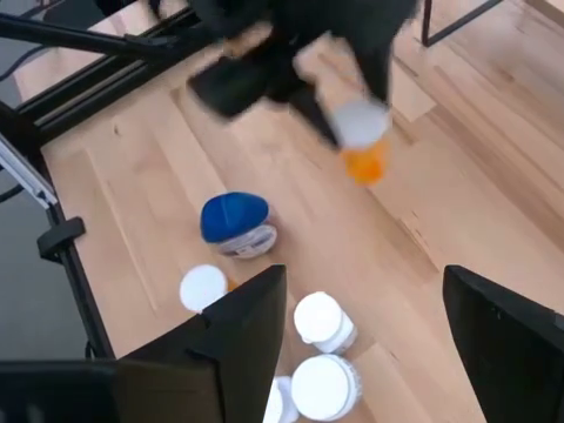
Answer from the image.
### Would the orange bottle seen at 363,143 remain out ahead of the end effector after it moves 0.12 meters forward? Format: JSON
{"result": true}

